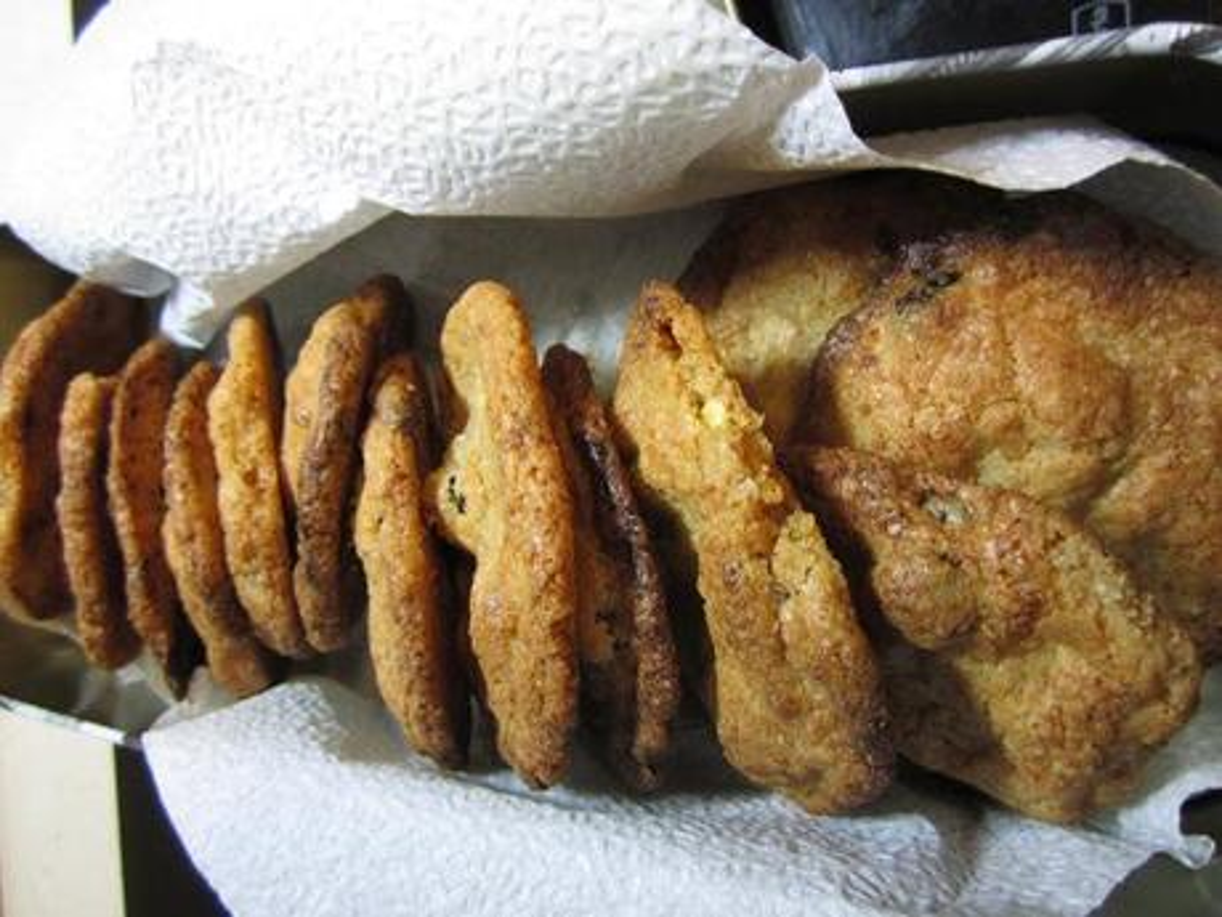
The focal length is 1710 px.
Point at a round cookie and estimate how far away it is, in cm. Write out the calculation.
Position in the image: (1005, 636)
Edge pixels: (798, 450), (1138, 769)
Size in pixels = sqrt((1138 - 798)^2 + (769 - 450)^2) = 466 px
True size: about 6.9 cm
Distance from the camera = focal length * true size / size in pixels = 1710 * 6.9 / 466 = 25.3 cm
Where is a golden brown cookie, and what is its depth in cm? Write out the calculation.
Position in the image: (753, 572)
Edge pixels: (641, 296), (848, 806)
Size in pixels = sqrt((848 - 641)^2 + (806 - 296)^2) = 550 px
True size: about 8.1 cm
Distance from the camera = focal length * true size / size in pixels = 1710 * 8.1 / 550 = 25.2 cm
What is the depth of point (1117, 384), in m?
0.259
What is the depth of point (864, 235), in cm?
28.2
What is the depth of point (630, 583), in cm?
26.5
